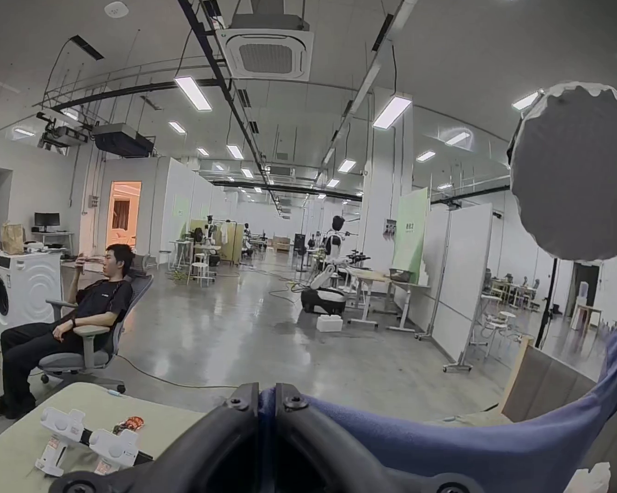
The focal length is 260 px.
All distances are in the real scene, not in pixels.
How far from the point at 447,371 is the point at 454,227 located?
1754 mm

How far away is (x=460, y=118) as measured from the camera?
5714 millimetres

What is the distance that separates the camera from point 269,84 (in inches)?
221.40

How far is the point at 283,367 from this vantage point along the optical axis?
2.20m

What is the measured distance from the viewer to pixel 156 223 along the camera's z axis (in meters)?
5.87

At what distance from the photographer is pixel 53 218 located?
4.46 meters

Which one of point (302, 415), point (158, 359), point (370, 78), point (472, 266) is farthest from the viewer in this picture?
point (370, 78)

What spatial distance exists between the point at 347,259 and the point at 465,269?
1788mm

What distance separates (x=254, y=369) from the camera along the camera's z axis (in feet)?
6.75

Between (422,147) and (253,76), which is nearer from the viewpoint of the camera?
(253,76)

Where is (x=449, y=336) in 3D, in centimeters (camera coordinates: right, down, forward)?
(173.7, 102.0, 277.0)

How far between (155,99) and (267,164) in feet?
12.39

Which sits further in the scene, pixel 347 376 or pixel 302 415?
pixel 347 376

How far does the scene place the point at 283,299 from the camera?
4.64 m

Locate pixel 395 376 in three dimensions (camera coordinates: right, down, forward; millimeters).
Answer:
(860, 1200, 2204)

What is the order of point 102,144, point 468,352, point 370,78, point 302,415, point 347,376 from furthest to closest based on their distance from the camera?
point 102,144
point 370,78
point 468,352
point 347,376
point 302,415

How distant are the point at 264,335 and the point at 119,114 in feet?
21.76

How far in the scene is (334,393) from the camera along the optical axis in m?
1.86

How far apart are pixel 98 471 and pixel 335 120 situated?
24.783ft

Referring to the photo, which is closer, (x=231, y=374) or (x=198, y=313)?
(x=231, y=374)

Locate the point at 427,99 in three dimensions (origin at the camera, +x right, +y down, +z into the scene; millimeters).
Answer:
(2939, -3541, 5360)

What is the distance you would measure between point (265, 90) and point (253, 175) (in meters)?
2.59

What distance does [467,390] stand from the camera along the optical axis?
6.435 feet
